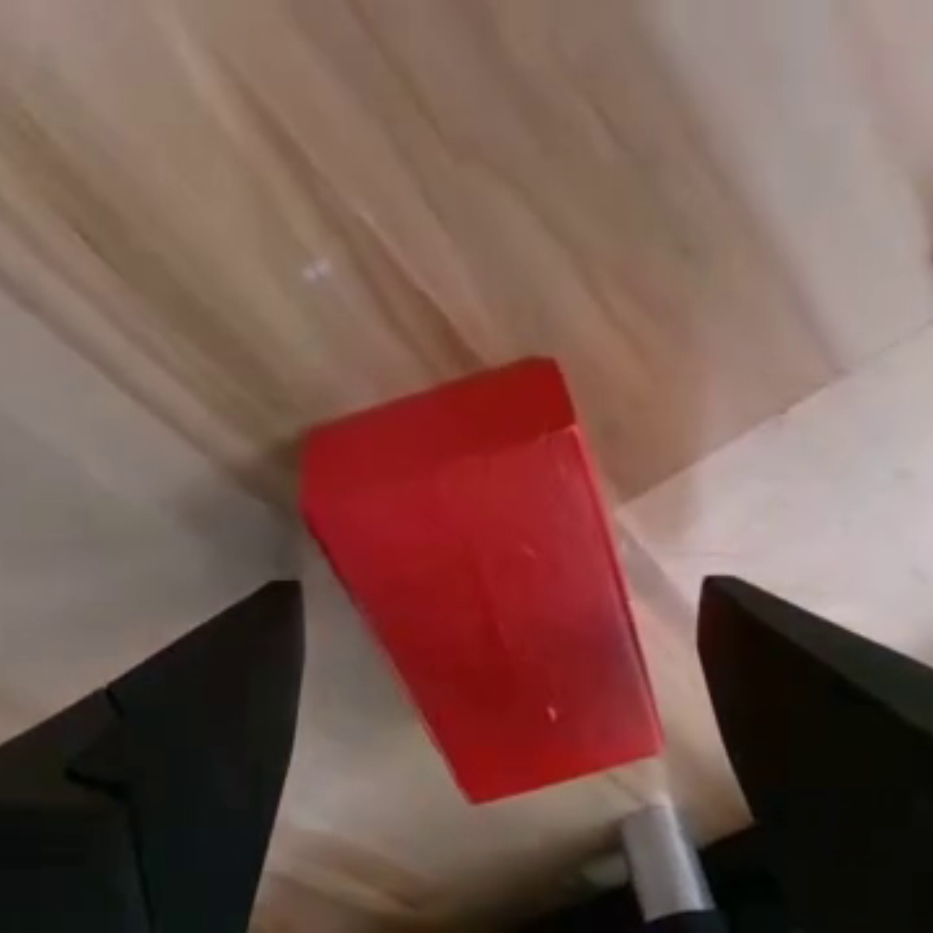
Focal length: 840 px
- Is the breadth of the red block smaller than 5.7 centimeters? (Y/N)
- Y
